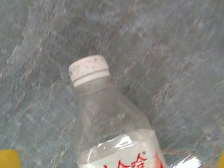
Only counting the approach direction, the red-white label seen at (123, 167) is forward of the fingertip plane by 2.5 cm.
